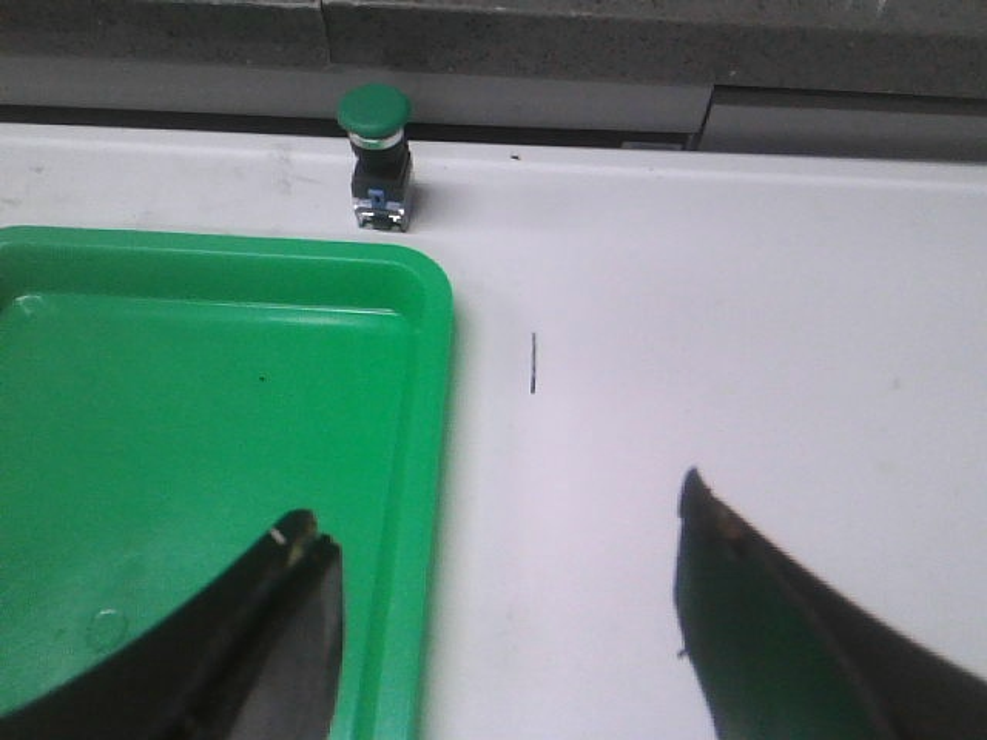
> Give the horizontal offset in the image from the fingertips to the green cap.
left by 0.063 metres
> Approach-axis distance from fingertips to the green cap, please.
approx. 0.307 metres
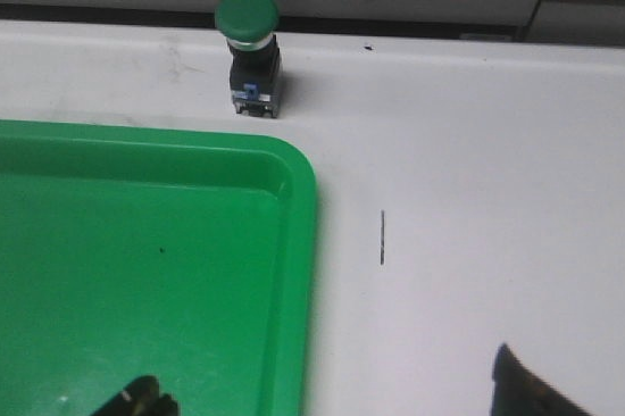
> Give the horizontal offset in the image from the fingertips to the green cap.
left by 0.051 metres
> Approach-axis distance from fingertips to the green cap, please.
approx. 0.256 metres
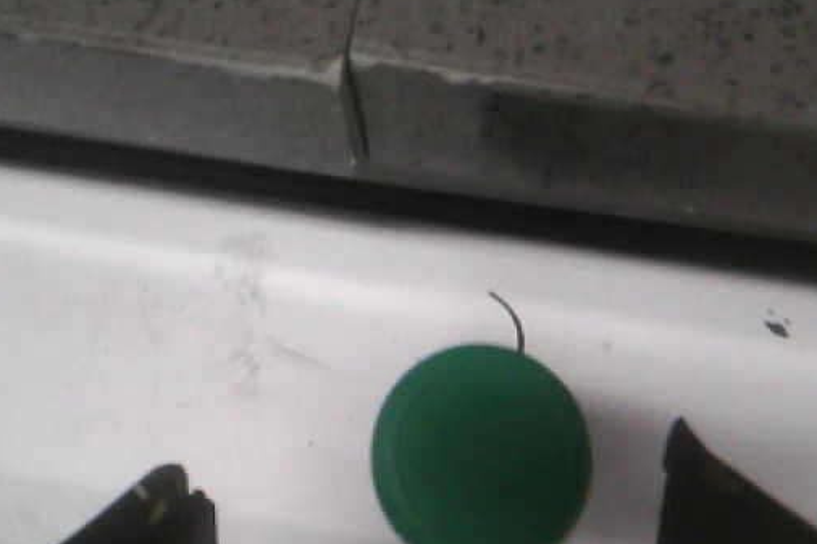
> Give the horizontal offset in the image from the fingertips to the green button.
right by 0.008 metres
> Approach-axis distance from fingertips to the green button, please.
approx. 0.021 metres
